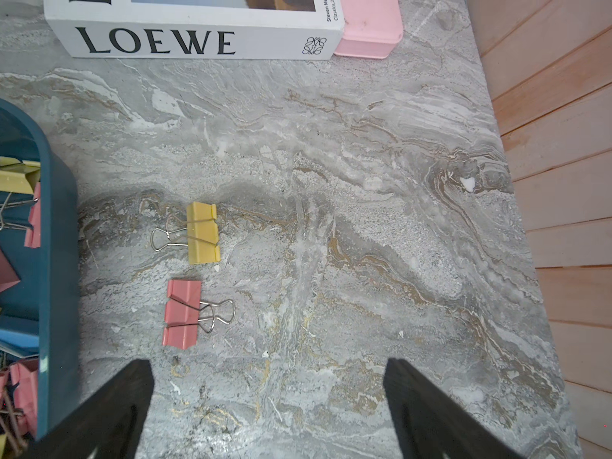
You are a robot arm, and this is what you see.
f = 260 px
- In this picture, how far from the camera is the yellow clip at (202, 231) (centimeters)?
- Somewhere near 22 cm.
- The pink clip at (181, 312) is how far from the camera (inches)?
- Roughly 8 in from the viewpoint.
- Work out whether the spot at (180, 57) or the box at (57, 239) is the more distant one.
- Looks like the spot at (180, 57).
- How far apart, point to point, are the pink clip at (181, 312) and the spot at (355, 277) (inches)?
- Around 7 in.
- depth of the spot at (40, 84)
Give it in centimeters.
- 20 cm from the camera.
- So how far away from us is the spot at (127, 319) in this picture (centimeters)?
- Looks like 20 cm.
